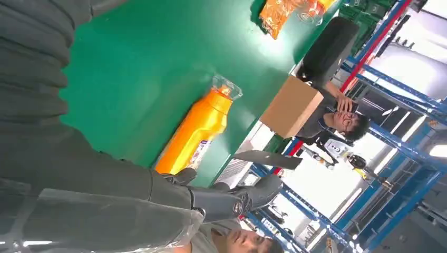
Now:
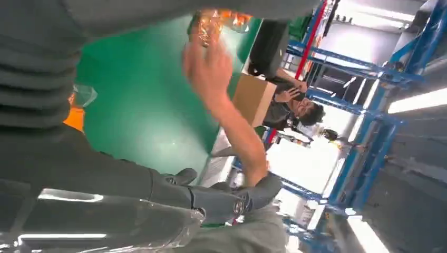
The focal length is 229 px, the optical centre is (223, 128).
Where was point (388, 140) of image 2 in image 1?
[425, 186]
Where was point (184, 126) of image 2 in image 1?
hidden
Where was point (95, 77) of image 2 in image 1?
[123, 32]
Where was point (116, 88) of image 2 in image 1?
[147, 54]
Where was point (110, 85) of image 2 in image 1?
[141, 49]
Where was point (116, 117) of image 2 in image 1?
[140, 92]
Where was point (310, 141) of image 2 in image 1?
[334, 163]
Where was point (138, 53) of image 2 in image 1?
[187, 16]
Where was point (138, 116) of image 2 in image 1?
[167, 97]
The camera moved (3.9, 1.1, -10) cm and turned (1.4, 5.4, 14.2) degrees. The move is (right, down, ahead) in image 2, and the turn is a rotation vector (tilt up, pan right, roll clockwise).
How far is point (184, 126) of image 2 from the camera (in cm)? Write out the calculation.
Same point in image 1: hidden, so can't triangulate
Depth by eye ≈ 65.6 cm
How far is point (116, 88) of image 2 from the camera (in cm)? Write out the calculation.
Same point in image 1: (147, 54)
Lens distortion: small
Corrected for the turn = (147, 54) rotated by (-1.4, -5.4, -14.2) degrees = (107, 81)
Shift in x = 107 - 116 = -9 px, too small to triangulate
Depth by eye ≈ 36.2 cm
